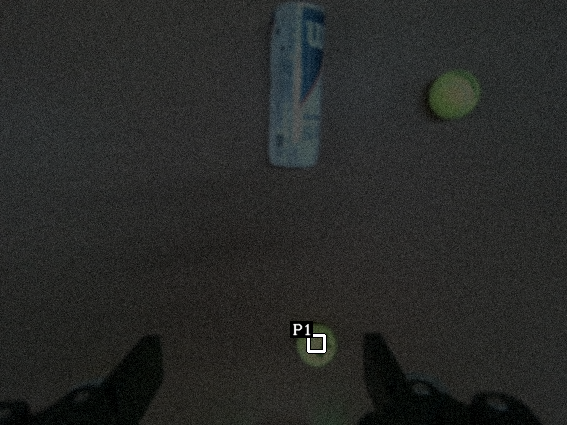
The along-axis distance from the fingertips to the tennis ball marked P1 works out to 39.3 cm.
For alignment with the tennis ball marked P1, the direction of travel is right.
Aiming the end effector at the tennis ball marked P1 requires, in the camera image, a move down.
